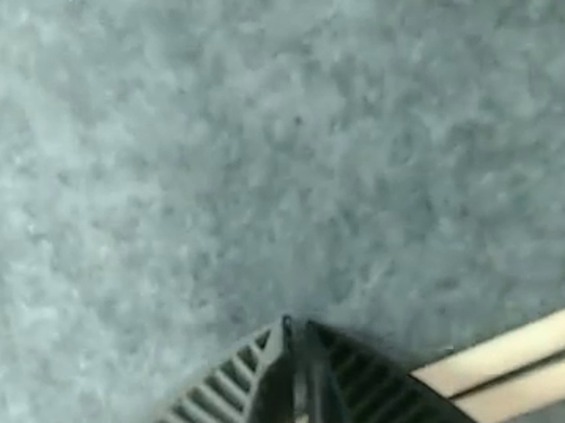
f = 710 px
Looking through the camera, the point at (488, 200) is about 12.2 cm away.
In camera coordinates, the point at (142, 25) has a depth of 12.6 cm.
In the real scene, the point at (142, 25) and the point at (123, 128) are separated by 1.8 cm, point to point.
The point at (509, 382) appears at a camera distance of 12.4 cm.
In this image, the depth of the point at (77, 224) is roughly 13.3 cm.
